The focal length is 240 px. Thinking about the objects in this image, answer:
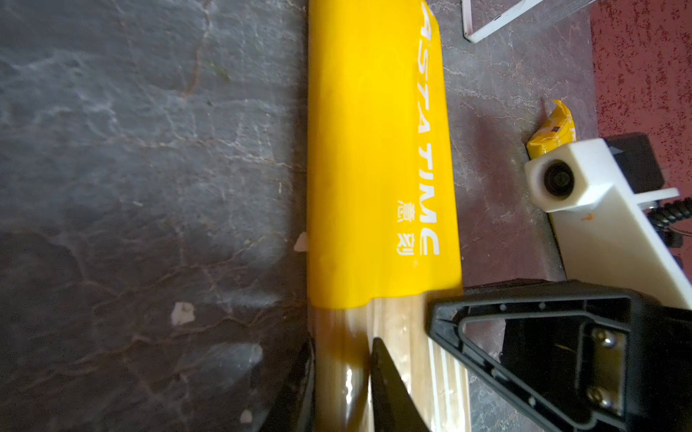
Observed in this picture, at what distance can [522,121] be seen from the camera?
25.5 centimetres

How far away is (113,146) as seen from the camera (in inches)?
2.90

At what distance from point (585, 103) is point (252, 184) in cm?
57.4

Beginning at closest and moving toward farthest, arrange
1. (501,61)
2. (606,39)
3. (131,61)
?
1. (131,61)
2. (501,61)
3. (606,39)

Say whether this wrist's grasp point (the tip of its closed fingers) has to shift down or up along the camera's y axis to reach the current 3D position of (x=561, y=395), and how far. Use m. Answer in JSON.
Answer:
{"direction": "down", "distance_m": 0.023}

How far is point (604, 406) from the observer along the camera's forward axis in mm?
94

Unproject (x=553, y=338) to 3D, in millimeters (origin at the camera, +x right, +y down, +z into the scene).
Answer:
(99, 55, 114)

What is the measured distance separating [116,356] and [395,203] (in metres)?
0.104

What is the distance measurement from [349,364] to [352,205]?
5.3 centimetres

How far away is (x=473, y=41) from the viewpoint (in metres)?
0.201

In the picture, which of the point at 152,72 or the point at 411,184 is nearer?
the point at 152,72

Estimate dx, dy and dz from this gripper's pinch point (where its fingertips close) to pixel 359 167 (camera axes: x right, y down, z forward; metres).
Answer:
(0.006, -0.068, 0.001)

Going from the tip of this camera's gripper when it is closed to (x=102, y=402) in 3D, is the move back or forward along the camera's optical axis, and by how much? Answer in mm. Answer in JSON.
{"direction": "back", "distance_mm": 27}

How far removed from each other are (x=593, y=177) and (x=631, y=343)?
70mm

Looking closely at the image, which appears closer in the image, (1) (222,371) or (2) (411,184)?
(1) (222,371)

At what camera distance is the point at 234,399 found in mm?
87

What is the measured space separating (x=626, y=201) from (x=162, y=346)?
0.201 m

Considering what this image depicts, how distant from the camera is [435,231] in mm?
118

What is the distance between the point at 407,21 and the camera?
119 mm

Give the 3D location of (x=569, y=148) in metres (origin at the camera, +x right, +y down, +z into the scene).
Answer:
(0.118, -0.032, 0.126)

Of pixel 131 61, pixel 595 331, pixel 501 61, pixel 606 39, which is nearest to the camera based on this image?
pixel 131 61

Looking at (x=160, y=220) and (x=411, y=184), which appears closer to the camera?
(x=160, y=220)

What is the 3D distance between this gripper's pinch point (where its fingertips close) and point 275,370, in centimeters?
2.8

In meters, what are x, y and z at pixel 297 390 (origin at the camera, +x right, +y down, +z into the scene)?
(-0.013, 0.047, 0.070)

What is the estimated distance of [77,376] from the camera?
66 millimetres

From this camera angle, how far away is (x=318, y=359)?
86 mm
